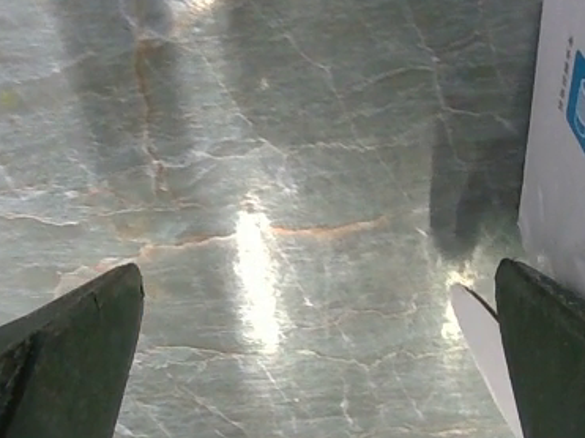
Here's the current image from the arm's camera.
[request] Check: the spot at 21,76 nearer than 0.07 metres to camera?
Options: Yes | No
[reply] No
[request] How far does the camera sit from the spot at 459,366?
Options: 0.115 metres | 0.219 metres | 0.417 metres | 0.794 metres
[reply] 0.219 metres
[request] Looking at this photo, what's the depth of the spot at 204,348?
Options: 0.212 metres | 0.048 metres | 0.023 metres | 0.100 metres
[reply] 0.212 metres
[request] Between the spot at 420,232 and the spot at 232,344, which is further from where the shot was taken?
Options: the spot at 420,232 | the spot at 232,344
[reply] the spot at 232,344
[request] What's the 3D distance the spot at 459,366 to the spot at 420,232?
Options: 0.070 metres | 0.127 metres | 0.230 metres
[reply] 0.070 metres
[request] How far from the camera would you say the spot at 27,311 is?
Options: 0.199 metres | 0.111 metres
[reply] 0.199 metres
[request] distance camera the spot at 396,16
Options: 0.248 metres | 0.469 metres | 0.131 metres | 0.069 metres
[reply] 0.131 metres
